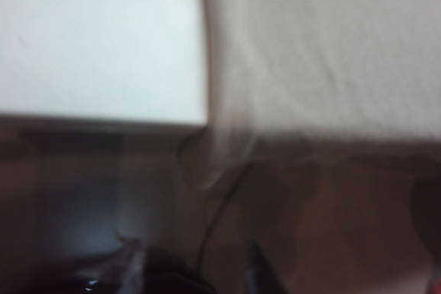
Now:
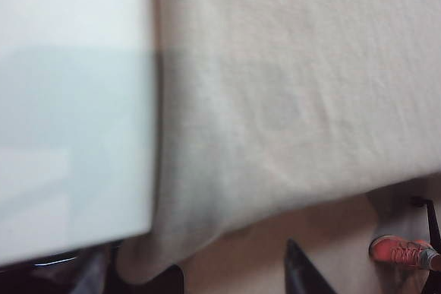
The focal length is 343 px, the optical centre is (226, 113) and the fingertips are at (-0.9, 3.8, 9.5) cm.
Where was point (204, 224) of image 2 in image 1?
[242, 125]
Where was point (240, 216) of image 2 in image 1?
[269, 128]
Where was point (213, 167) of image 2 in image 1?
[246, 87]
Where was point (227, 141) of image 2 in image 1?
[254, 73]
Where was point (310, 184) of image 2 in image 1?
[322, 120]
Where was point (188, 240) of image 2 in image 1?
[232, 138]
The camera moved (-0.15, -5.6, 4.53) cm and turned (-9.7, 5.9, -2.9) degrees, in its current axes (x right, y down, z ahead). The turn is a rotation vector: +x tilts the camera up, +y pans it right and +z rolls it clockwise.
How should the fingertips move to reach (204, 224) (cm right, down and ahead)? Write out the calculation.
Same point in image 1: (242, 125)
Lens distortion: small
Without the rotation = (242, 125) rotated by (9.7, -5.9, 2.9) degrees = (207, 67)
Parallax in y = 67 - 224 = -157 px
Pixels from centre = 67 - 113 = -46 px
Depth = (focal length * move down - pixels from centre * move ahead) / parallax = (343 * (-5.6) - (-46) * 4.53) / (-157) = (-1920.8 - (-208.38)) / (-157) = -1712.42 / (-157) = 10.9 cm
Right of the camera = (x - centre x) * depth / focal length = (204 - 226) * 10.9 / 343 = -0.7 cm
Down from the camera = (y - centre y) * depth / focal length = (224 - 113) * 10.9 / 343 = 3.5 cm
Offset = (right, down, depth) - fingertips = (-0.7, 3.5, 10.9) - (-0.9, 3.8, 9.5) = (0.2, -0.3, 1.4) cm
Between the fingers? maybe
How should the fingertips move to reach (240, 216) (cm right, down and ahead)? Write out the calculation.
Same point in image 1: (269, 128)
Lens distortion: small
Without the rotation = (269, 128) rotated by (9.7, -5.9, 2.9) degrees = (234, 71)
Parallax in y = 71 - 216 = -145 px
Pixels from centre = 71 - 113 = -42 px
Depth = (focal length * move down - pixels from centre * move ahead) / parallax = (343 * (-5.6) - (-42) * 4.53) / (-145) = (-1920.8 - (-190.26)) / (-145) = -1730.54 / (-145) = 11.9 cm
Right of the camera = (x - centre x) * depth / focal length = (240 - 226) * 11.9 / 343 = 0.5 cm
Down from the camera = (y - centre y) * depth / focal length = (216 - 113) * 11.9 / 343 = 3.6 cm
Offset = (right, down, depth) - fingertips = (0.5, 3.6, 11.9) - (-0.9, 3.8, 9.5) = (1.4, -0.2, 2.4) cm
Between the fingers? no
